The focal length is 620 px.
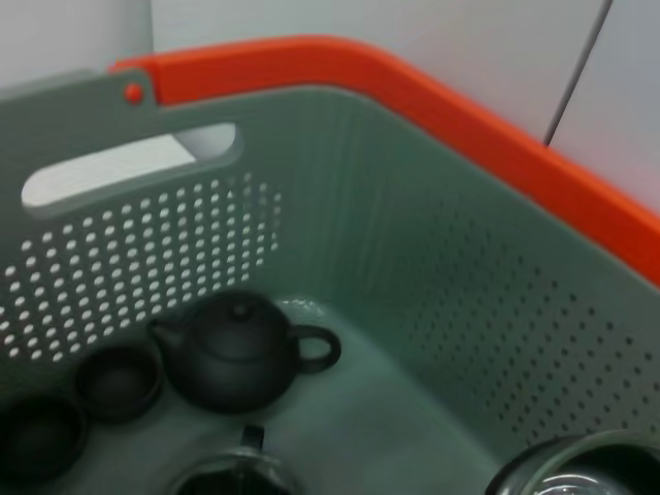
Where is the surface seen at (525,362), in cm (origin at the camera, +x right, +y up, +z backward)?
(9.4, -5.6, -31.1)

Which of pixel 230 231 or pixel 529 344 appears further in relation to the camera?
pixel 230 231

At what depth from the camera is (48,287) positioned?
0.306 meters

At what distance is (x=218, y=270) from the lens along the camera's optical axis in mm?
375

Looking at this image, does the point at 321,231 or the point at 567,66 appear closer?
the point at 567,66

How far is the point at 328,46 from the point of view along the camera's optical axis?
31.4 cm

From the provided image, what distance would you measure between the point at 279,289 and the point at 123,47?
32.4 cm

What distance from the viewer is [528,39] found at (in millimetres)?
297

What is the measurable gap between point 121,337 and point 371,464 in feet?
0.515

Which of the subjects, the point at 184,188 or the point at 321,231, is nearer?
the point at 184,188

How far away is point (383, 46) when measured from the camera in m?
0.369

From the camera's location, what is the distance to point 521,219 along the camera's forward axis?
0.283m

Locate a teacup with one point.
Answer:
(576,469)

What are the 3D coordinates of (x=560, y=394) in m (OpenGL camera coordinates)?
(0.108, -0.070, -0.302)

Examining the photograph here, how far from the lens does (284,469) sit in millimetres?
312

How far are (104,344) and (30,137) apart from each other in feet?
0.438

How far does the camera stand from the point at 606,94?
0.904 feet

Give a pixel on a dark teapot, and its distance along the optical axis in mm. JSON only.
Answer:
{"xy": [239, 350], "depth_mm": 330}

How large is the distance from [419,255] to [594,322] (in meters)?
0.100
